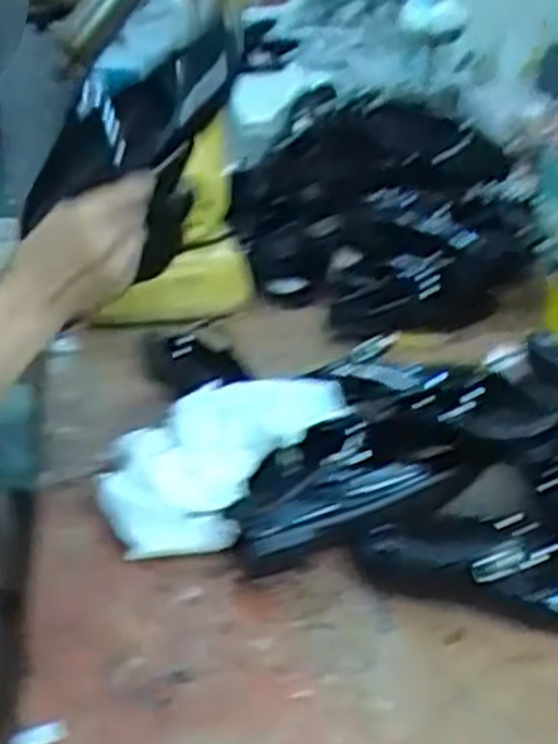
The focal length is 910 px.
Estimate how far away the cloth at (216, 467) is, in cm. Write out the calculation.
Endpoints: (111, 530), (339, 385)
True size ≈ 24.1 cm
Size in pixels = √((339 - 111)² + (530 - 385)²) = 270 px
Distance from the camera = focal length · true size / size in pixels = 910 · 24.1 / 270 = 81.2 cm
